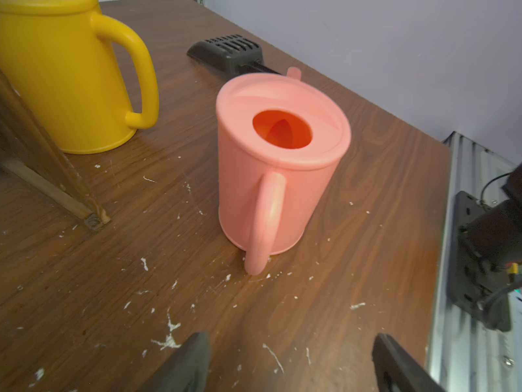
[request] Which way should a wrist camera swing, right or left, to re-center its view from the pink can at (272, 161) to the yellow can at (46, 40)?
[reply] Left
[request] Pushing it toward the image centre, which direction does the yellow can at (46, 40) go: right or left?
[reply] Right
[request] Which of the yellow can at (46, 40) or the pink can at (272, 161) sits with a smaller gap to the image's lower border?
[reply] The pink can
